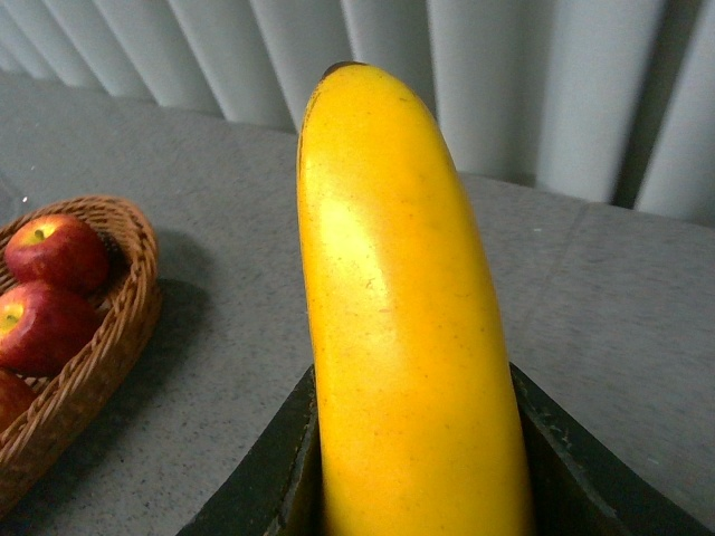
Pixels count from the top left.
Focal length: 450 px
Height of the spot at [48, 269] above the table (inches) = 2.6
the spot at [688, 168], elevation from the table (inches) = 1.4
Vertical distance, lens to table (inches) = 10.7
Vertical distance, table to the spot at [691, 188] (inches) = 0.7
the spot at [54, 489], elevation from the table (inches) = 0.0
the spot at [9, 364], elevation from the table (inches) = 2.2
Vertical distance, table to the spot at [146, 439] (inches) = 0.0
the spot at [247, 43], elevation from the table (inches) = 4.0
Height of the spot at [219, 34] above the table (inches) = 4.4
